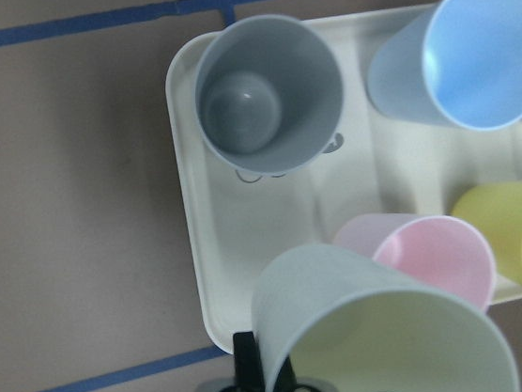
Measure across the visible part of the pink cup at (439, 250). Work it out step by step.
Real span ≈ 8.5 cm
Opposite edges: (361, 215), (494, 275)
Span in pixels = √((494 - 361)² + (275 - 215)²) = 146 px
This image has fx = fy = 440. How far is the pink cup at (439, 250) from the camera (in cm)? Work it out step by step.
Distance = focal length × real span / span in pixels = 440 × 8.5 / 146 = 25.6 cm
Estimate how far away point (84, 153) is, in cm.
27.9
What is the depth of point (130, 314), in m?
0.295
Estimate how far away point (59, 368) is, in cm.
29.4
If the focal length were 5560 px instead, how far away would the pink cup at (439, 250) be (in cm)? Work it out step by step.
Distance = focal length × real span / span in pixels = 5560 × 8.5 / 146 = 323.7 cm
